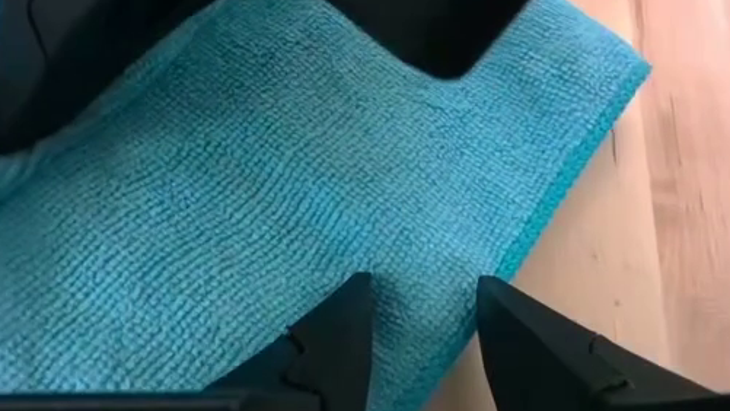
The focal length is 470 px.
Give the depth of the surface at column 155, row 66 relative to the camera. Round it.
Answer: Approximately 5 inches
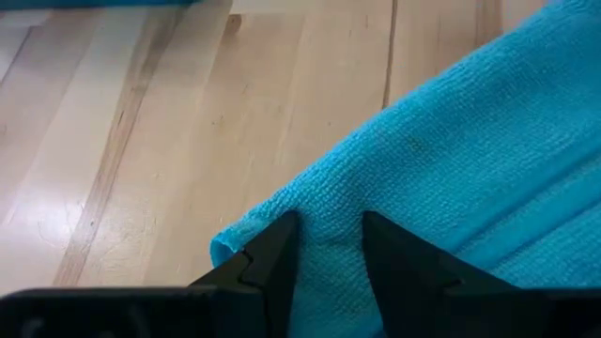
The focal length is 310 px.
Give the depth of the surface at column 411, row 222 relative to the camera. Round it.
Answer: Approximately 4 inches
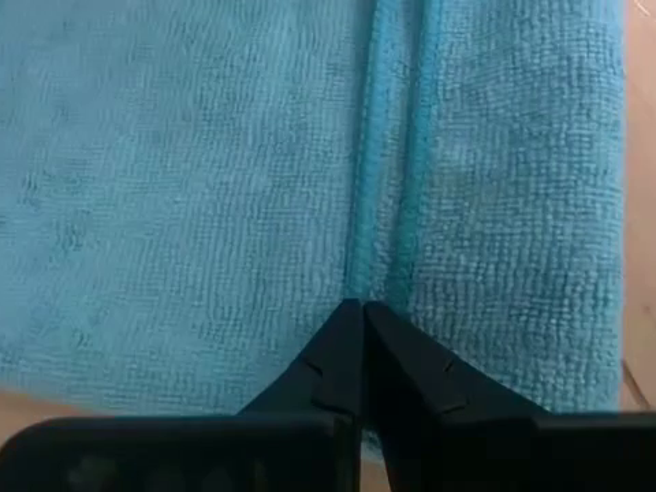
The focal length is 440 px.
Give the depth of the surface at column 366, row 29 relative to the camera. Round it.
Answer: Approximately 5 inches
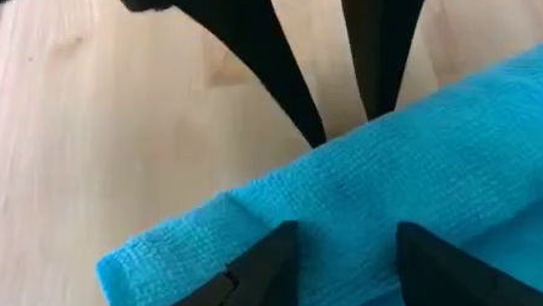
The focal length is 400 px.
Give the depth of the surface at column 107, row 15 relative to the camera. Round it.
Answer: Approximately 7 inches
